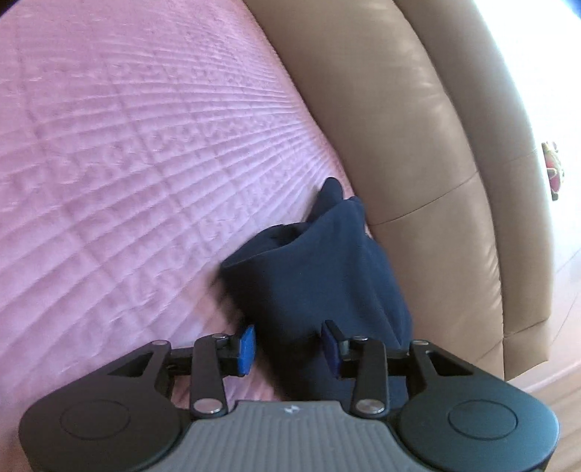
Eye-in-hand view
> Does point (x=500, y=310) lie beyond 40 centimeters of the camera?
yes
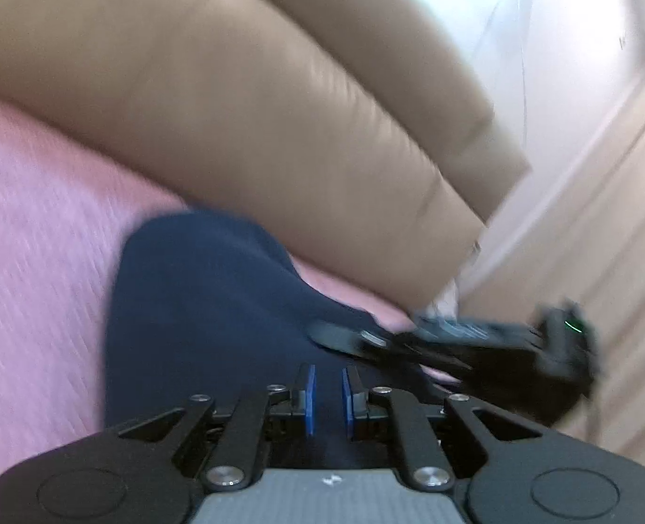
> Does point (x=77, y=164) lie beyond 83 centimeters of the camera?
no
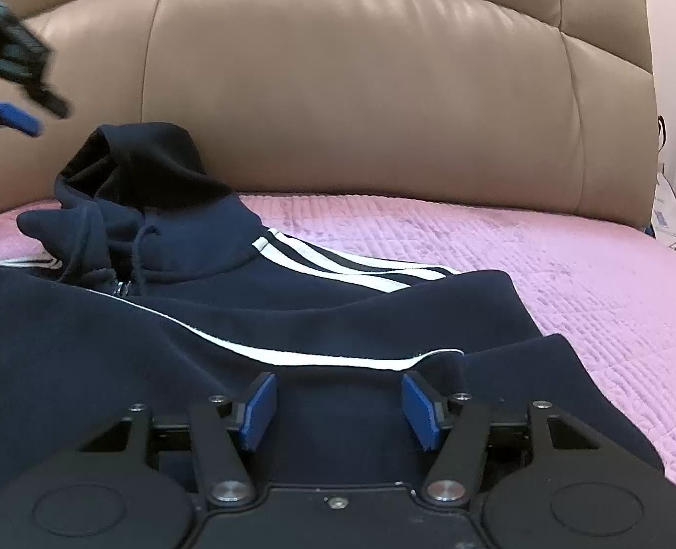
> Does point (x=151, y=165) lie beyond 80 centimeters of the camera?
no
